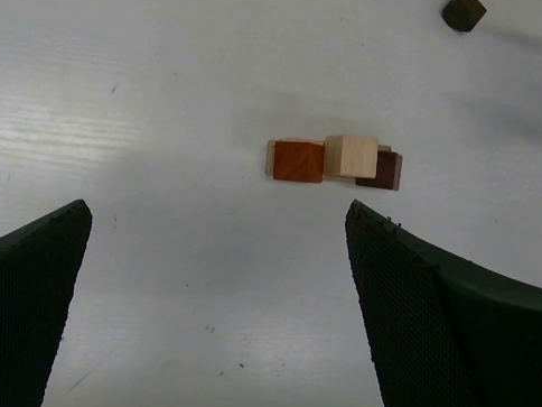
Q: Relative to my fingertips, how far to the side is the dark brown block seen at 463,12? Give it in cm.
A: 22.3 centimeters to the right
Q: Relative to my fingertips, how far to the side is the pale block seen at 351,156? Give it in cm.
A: 9.1 centimeters to the right
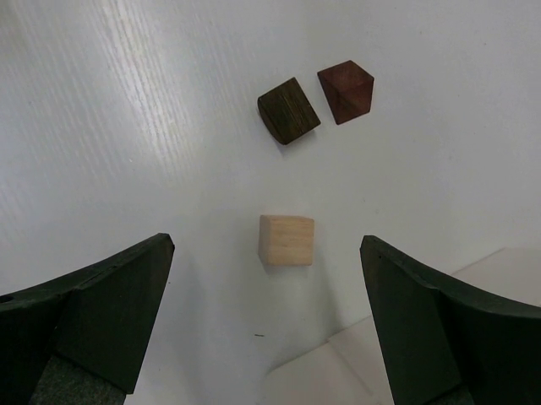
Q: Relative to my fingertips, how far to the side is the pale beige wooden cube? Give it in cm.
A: 1.1 centimeters to the right
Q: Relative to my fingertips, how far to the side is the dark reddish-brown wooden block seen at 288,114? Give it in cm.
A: 1.2 centimeters to the right
